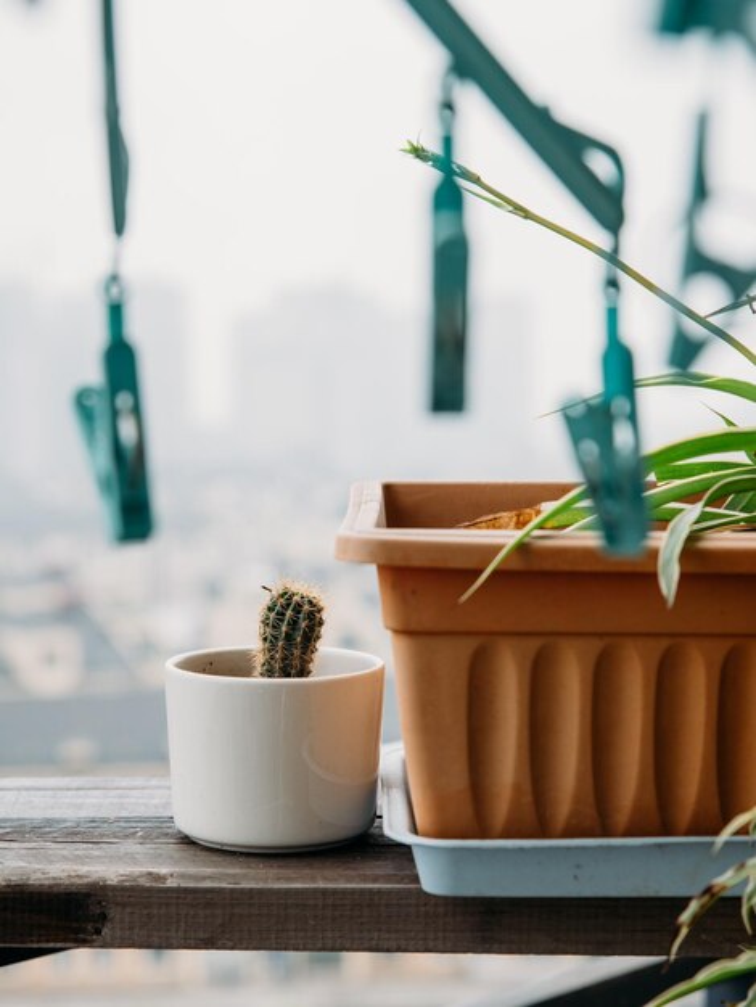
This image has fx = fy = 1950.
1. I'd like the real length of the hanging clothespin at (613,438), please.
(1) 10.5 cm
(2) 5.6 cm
1
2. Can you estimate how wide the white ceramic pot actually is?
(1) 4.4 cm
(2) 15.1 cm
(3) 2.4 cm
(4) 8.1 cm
4
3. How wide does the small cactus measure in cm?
2.4 cm
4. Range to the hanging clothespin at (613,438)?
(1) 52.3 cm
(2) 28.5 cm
1
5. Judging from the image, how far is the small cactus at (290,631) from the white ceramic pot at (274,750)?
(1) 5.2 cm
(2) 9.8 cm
1
